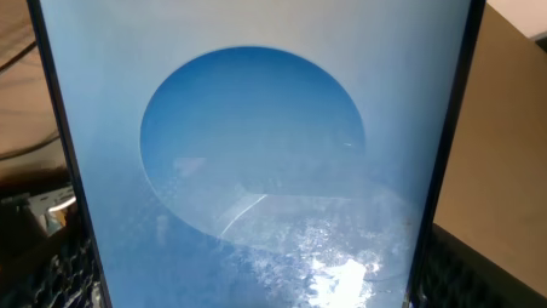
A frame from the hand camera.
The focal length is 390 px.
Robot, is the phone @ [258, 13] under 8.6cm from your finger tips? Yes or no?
yes
